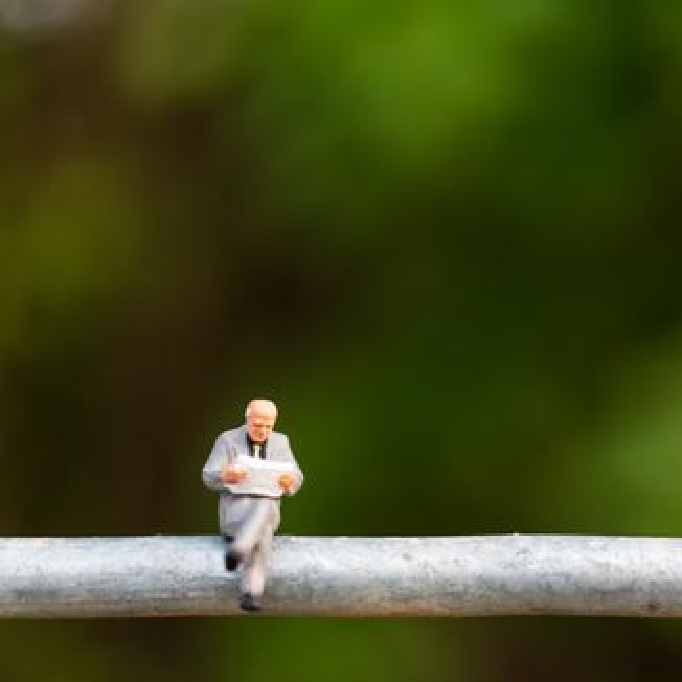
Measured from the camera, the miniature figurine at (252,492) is 0.19m away.
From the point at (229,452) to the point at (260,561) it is 0.02m.
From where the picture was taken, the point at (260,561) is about 0.17m away.
